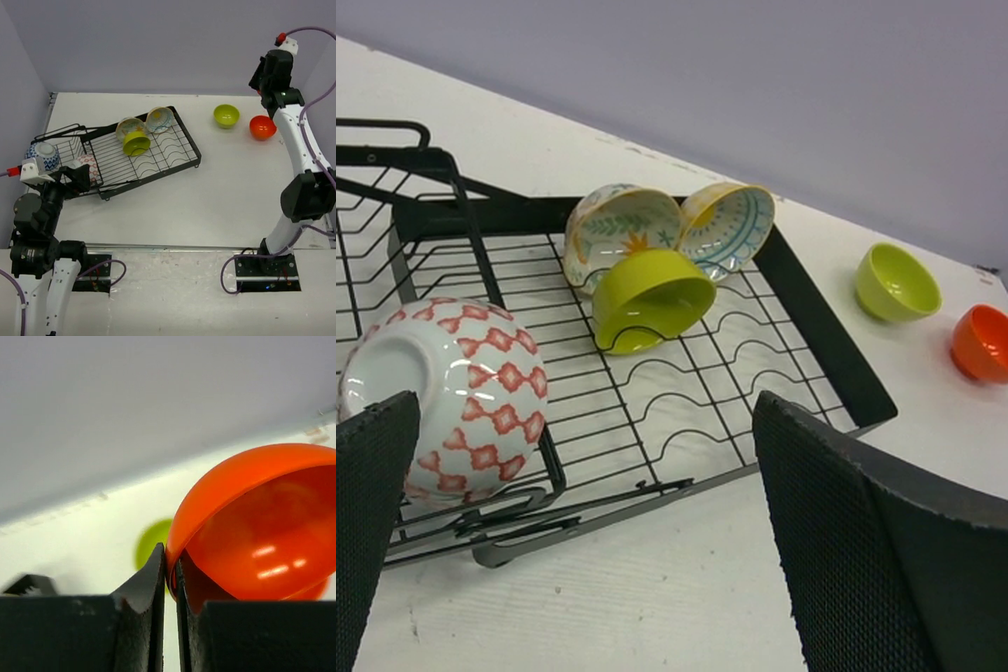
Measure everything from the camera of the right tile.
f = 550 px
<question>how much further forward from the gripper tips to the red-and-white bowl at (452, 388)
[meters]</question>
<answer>0.069 m</answer>
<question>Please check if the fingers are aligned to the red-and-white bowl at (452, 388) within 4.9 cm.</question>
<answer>Nope</answer>
